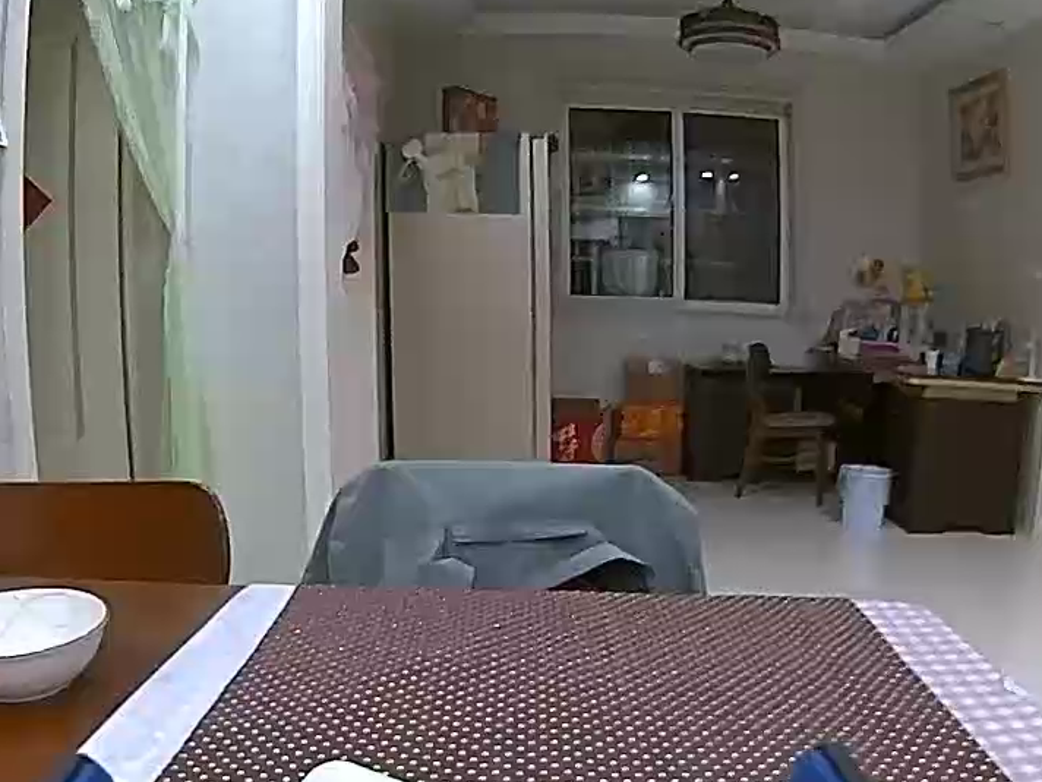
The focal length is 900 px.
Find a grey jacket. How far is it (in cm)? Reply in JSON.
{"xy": [514, 539], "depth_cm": 117.6}
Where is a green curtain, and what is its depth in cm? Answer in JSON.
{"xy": [148, 122], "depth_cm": 206.8}
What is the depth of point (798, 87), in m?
4.586
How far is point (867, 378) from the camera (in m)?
4.309
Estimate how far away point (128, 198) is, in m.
2.320
